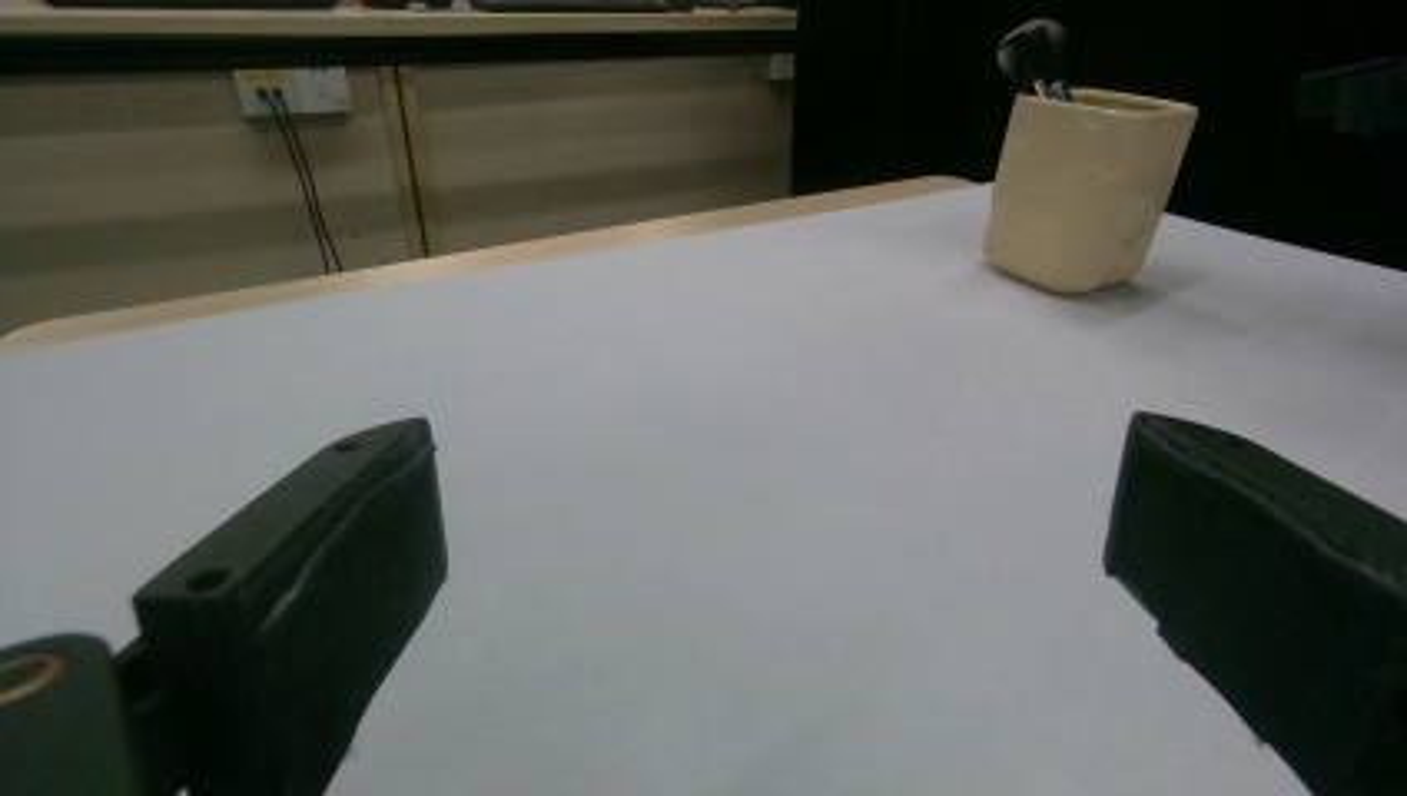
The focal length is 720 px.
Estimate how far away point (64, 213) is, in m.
1.126
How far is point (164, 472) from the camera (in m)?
0.265
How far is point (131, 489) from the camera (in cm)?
25.6
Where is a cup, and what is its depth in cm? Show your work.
Location: (1093, 150)
Edges: (1001, 168), (1162, 209)
Size in the image = sqrt((1162 - 1001)**2 + (209 - 168)**2) = 166 px
Actual size ~ 9.6 cm
Depth = focal length * actual size / size in the image = 720 * 9.6 / 166 = 41.6 cm
